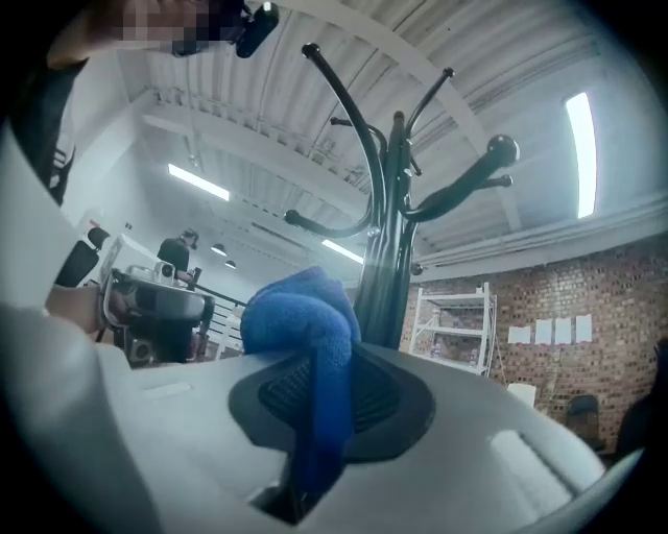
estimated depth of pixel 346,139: 1.45 metres
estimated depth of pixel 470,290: 2.06 metres
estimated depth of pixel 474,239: 2.15 metres
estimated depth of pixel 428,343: 2.26 metres
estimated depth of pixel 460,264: 2.32 metres
